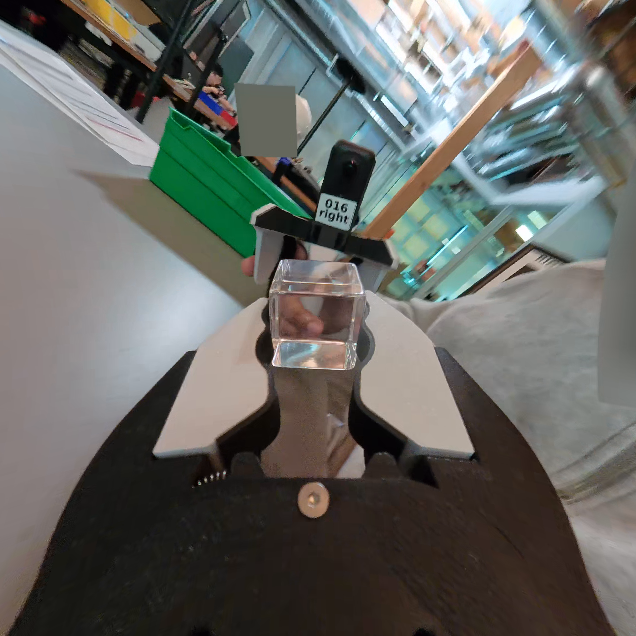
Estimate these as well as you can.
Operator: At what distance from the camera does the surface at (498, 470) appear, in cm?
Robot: 5.8cm.
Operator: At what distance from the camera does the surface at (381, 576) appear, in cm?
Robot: 4.1cm.
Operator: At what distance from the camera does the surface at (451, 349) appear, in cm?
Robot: 31.7cm.
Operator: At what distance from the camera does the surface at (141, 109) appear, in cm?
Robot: 92.1cm.
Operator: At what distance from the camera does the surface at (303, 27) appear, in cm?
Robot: 491.1cm.
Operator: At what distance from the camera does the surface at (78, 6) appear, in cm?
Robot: 149.1cm.
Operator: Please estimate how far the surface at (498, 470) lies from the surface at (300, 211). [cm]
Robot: 58.5cm.
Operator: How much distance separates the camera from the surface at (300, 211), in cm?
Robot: 57.5cm.
